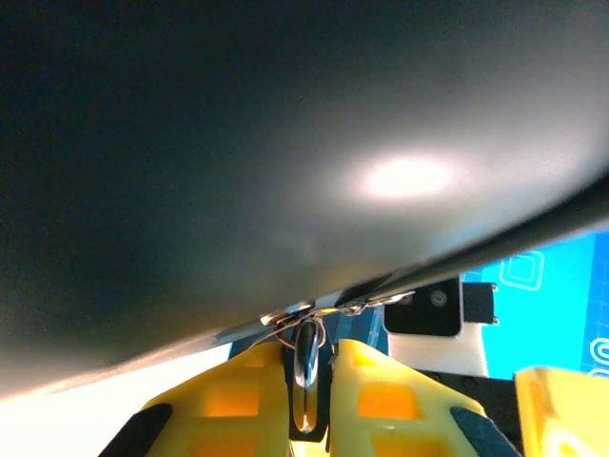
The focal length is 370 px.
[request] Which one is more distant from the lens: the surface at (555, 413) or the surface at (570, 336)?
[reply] The surface at (570, 336)
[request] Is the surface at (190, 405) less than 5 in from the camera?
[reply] Yes
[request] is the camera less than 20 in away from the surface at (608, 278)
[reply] No
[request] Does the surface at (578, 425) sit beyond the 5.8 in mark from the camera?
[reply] No
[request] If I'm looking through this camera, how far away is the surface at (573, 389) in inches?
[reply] 4.0 in
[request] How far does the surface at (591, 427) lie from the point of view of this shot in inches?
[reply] 3.8 in
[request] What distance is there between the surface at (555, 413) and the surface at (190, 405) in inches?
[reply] 3.6 in
